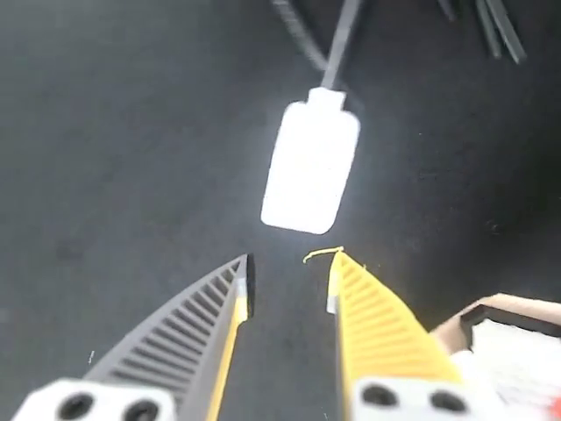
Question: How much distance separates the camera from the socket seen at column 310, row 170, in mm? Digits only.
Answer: 174

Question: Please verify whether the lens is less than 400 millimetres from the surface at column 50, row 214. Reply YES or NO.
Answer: YES.

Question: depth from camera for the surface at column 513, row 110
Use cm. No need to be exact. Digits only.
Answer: 17

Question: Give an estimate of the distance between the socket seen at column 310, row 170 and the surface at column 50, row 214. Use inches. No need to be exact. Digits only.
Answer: 5

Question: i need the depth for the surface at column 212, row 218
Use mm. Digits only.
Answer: 192

